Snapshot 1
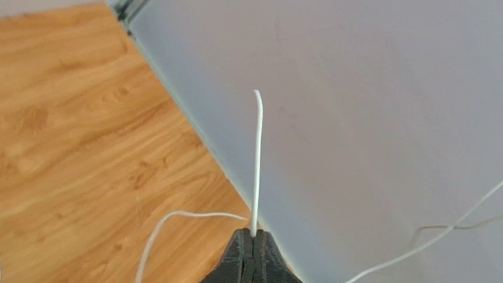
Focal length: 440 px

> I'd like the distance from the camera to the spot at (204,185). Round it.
73 centimeters
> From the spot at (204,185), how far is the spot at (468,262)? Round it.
45 centimeters
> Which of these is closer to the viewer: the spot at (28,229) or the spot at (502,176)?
the spot at (28,229)
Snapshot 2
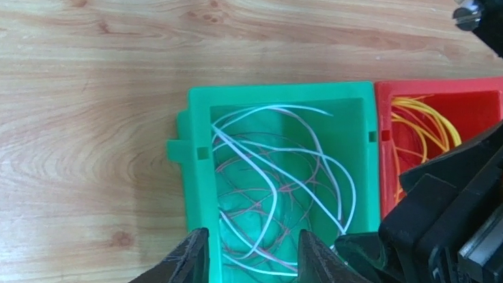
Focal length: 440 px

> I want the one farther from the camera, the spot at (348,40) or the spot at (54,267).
the spot at (348,40)
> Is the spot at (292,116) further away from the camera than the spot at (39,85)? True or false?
true
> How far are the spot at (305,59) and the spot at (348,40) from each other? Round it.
4 centimeters
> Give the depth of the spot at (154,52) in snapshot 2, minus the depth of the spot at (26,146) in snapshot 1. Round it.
-23 centimeters
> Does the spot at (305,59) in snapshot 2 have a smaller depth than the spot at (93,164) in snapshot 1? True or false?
true
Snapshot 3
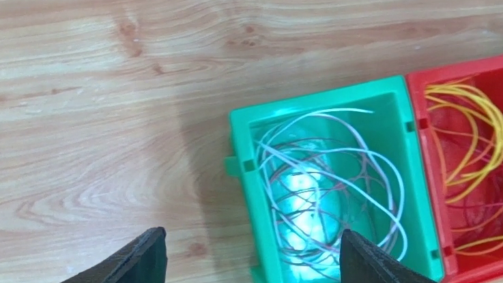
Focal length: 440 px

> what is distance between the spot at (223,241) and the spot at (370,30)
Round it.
21 centimeters
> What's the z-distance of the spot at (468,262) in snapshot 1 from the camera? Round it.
70 centimeters
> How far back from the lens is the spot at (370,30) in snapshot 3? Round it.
38 centimeters
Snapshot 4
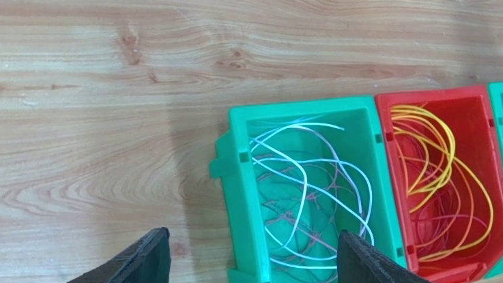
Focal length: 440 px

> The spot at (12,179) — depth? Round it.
32 centimeters
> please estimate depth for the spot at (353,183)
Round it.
36 centimeters
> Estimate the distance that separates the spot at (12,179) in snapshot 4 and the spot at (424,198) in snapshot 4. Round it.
33 centimeters
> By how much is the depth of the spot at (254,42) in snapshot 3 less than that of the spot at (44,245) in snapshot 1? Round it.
14 centimeters
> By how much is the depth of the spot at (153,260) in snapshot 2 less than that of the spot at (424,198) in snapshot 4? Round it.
6 centimeters
